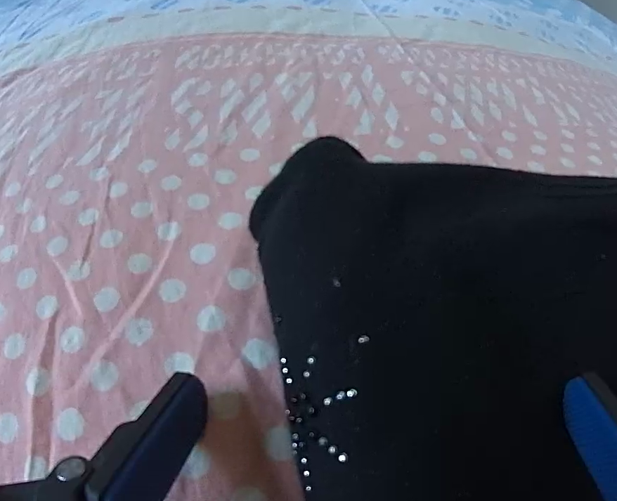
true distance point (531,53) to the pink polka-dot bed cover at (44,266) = 43 centimeters
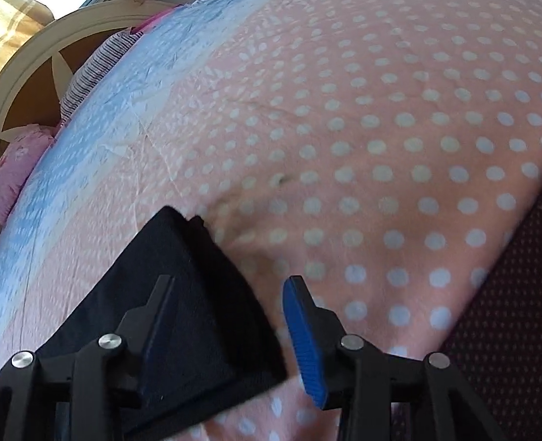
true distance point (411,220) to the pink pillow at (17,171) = 169 centimeters
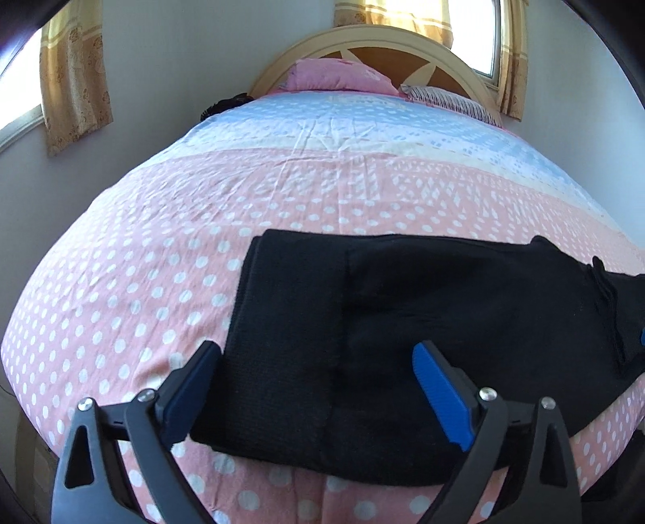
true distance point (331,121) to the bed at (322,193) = 35 centimeters
